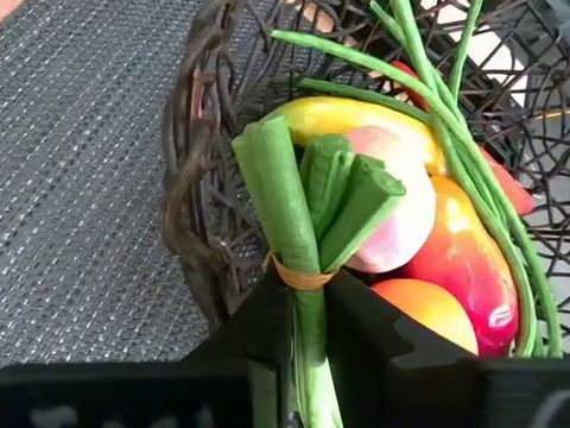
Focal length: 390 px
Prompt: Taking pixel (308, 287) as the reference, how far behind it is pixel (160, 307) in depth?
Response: 9.8 centimeters

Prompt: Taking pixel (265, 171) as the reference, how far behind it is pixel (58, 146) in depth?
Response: 9.5 centimeters

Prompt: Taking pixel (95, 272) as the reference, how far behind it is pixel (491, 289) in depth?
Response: 4.2 centimeters

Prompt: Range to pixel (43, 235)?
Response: 17.1 centimeters

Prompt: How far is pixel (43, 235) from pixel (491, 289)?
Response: 23.5 centimeters

